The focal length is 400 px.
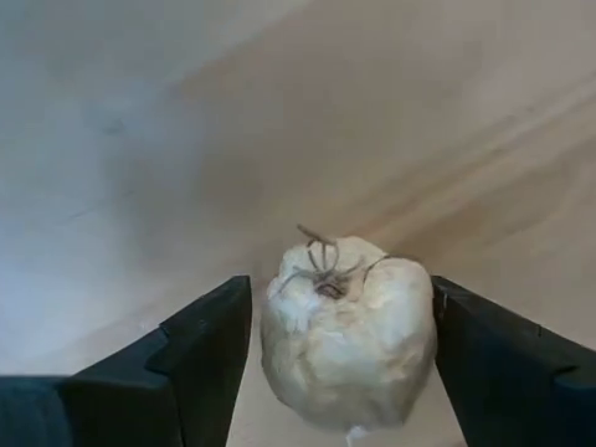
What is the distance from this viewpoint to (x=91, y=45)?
0.317 ft

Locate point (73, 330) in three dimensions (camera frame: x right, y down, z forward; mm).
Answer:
(-67, 32, 120)

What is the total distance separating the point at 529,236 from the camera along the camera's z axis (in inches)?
4.34

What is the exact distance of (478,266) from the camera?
113mm

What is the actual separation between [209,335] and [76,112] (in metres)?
0.069

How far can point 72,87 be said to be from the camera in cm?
10.0

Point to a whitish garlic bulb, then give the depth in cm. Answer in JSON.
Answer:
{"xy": [343, 324], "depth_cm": 9.0}

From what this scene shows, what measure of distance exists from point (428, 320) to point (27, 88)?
0.112 meters

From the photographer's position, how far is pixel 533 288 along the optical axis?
0.377 ft

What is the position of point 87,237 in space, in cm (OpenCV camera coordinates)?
(-5.8, 0.4, 11.1)

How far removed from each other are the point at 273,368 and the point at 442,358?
39 millimetres

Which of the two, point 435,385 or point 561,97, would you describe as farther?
point 435,385

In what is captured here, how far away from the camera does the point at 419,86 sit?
0.099 m

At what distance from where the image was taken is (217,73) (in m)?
0.098

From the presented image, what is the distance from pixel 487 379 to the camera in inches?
2.93
